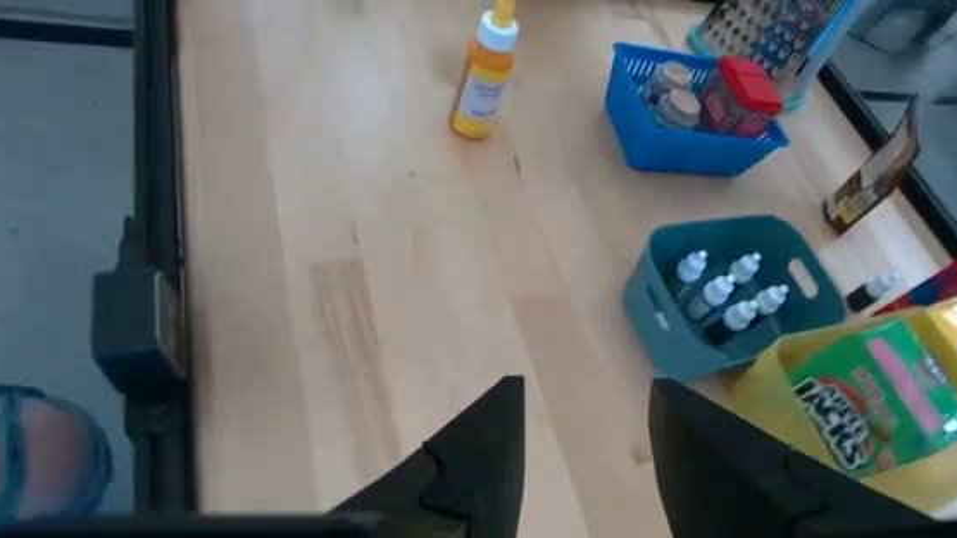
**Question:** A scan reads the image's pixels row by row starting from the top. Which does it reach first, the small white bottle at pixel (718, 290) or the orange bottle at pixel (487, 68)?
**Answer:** The orange bottle

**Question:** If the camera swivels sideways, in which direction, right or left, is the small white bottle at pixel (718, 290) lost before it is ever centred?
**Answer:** Left

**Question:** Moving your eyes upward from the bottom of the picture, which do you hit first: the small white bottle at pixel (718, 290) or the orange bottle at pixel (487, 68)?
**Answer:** The small white bottle

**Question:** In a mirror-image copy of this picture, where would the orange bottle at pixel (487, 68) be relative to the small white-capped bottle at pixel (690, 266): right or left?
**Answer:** Right

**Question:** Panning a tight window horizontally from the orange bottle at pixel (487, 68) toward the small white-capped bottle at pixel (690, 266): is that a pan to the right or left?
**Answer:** Right

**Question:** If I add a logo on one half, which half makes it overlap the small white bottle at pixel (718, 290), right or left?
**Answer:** Right

